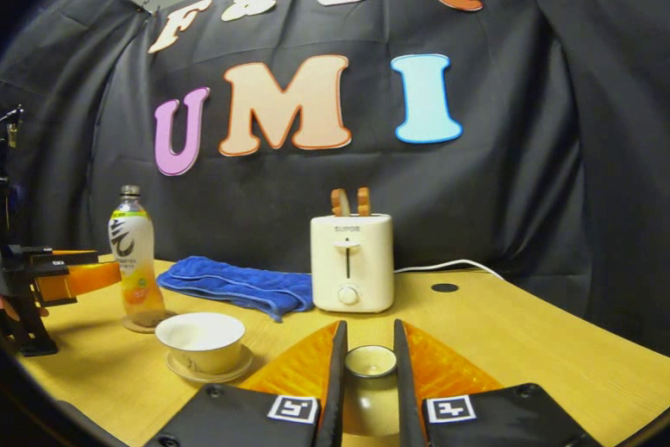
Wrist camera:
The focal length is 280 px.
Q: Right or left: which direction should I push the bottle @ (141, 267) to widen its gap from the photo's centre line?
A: left
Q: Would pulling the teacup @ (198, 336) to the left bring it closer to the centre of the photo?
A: no
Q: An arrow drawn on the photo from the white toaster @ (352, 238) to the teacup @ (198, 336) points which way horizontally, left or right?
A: left
